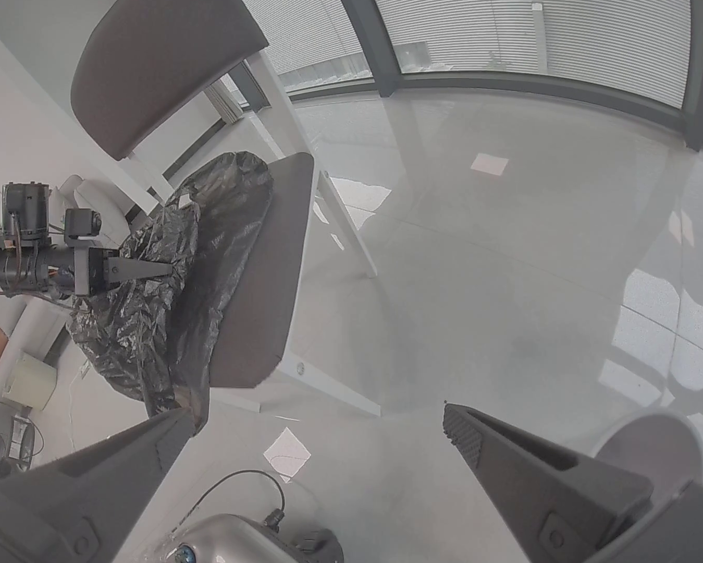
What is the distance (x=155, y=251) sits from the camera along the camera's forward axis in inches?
10.47

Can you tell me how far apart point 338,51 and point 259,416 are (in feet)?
6.267

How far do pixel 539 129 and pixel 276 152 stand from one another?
1.330 meters

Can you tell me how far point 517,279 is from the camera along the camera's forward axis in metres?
0.602

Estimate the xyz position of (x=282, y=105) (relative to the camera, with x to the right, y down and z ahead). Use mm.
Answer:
(-100, -271, 357)

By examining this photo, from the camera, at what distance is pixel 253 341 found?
24.0cm

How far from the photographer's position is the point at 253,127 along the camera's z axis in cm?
189.4

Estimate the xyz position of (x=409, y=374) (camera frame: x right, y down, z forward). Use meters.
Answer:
(0.133, 0.208, 0.589)

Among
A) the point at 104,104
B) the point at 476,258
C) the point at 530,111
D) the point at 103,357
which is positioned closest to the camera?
the point at 103,357

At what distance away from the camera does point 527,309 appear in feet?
1.838

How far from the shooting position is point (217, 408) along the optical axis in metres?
0.705

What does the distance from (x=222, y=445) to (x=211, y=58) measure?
0.878 metres

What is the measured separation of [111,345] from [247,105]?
9.004 ft

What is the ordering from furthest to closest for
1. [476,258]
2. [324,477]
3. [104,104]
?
[476,258]
[324,477]
[104,104]

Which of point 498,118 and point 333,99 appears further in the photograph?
point 333,99

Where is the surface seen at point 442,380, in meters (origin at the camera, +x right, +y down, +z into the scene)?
(0.200, 0.212, 0.558)

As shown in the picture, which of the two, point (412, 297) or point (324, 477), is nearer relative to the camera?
point (324, 477)

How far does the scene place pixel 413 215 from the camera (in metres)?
0.818

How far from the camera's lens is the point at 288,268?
0.285 meters

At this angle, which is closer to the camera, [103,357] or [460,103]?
[103,357]

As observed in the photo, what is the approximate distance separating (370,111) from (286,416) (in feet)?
4.674

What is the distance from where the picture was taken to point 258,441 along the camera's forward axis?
0.614 m

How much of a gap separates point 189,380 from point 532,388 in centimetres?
59.9
